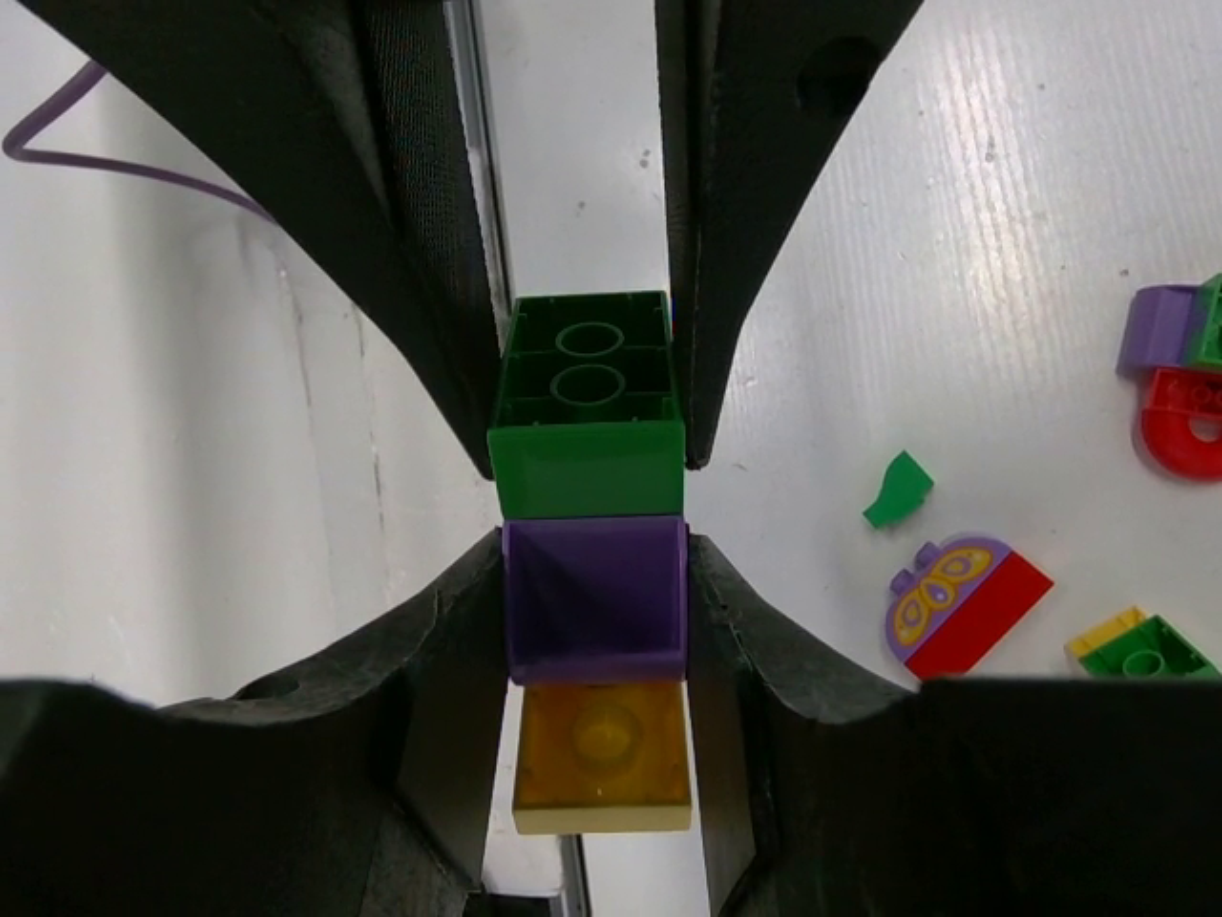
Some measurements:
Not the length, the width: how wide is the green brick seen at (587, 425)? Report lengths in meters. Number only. 0.03
